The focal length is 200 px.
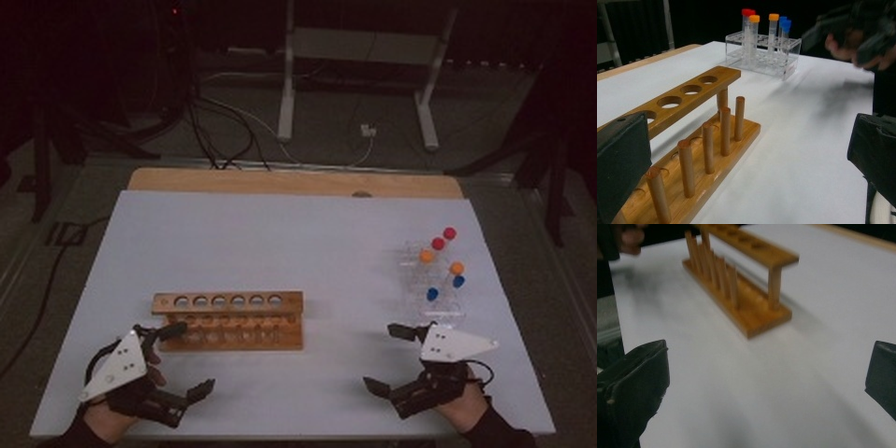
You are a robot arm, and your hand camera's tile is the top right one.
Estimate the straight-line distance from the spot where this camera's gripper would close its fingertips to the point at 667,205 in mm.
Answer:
92

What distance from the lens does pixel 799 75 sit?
0.474 meters

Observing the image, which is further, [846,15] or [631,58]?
[631,58]

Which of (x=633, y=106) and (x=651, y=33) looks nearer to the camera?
(x=633, y=106)

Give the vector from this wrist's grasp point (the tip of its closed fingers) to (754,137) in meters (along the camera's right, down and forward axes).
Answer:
(0.010, 0.026, 0.154)

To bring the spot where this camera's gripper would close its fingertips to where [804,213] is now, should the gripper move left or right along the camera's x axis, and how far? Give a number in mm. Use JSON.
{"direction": "right", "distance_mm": 52}

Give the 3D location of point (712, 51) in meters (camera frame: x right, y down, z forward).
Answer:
(-0.105, -0.185, 0.616)

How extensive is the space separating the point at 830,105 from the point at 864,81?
0.514ft

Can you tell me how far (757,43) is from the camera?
455 millimetres

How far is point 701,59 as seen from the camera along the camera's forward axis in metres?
0.550

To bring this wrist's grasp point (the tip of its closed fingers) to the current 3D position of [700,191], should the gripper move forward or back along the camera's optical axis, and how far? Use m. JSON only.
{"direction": "forward", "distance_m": 0.067}

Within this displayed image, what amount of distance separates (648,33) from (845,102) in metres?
2.536

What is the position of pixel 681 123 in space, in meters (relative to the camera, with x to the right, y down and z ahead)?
(-0.096, 0.017, 0.294)

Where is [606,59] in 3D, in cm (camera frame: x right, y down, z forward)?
(-118.4, -44.6, 160.8)

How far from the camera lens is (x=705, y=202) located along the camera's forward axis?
0.188 m

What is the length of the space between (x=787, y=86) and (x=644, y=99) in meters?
0.276

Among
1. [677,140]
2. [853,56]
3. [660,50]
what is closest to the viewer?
[677,140]

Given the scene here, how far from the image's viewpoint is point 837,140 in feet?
0.919

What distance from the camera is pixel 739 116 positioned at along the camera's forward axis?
0.224m

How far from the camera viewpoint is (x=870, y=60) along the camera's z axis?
0.852ft

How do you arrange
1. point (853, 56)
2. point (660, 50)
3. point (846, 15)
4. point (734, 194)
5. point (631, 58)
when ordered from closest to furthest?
point (734, 194) < point (846, 15) < point (853, 56) < point (631, 58) < point (660, 50)

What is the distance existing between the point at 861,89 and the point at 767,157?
0.943 feet

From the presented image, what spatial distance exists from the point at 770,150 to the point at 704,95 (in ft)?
0.368

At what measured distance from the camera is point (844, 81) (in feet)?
1.483

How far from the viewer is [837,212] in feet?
0.628

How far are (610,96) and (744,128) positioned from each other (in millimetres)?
266

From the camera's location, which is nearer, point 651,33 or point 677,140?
point 677,140
